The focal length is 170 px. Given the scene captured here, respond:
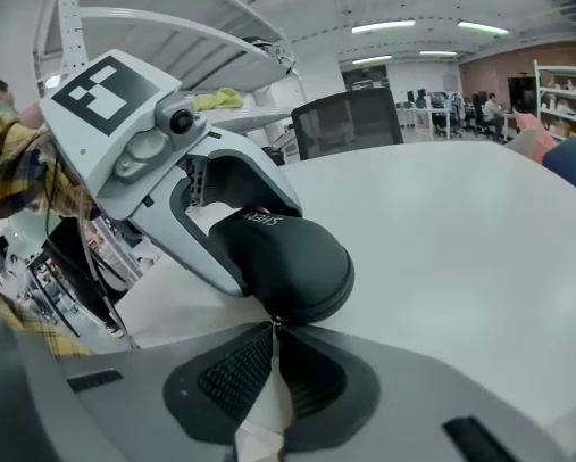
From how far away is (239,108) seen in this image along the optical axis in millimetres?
636

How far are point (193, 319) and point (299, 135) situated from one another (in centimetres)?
87.3

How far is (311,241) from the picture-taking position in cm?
11.6

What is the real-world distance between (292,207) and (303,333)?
0.102 m

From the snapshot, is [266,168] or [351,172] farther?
[351,172]

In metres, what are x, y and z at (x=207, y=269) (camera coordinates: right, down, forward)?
(-0.056, 0.026, 0.109)

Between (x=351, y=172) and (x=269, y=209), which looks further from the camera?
(x=351, y=172)

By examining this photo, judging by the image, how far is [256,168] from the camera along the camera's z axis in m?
0.142

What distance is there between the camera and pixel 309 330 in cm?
7.8

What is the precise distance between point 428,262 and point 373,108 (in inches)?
32.44

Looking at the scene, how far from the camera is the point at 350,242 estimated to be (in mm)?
181

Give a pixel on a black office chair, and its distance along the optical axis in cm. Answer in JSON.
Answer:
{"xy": [344, 123], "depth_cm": 72.5}

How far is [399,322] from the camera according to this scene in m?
0.100

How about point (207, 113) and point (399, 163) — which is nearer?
point (399, 163)

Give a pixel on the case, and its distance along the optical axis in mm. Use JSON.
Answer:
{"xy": [289, 260], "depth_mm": 109}

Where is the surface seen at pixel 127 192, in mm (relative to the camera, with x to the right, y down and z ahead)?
(-117, -29, 94)

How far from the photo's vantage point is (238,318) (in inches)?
5.66

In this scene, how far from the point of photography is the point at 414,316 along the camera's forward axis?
0.324 ft

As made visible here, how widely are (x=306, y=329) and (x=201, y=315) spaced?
0.126 m
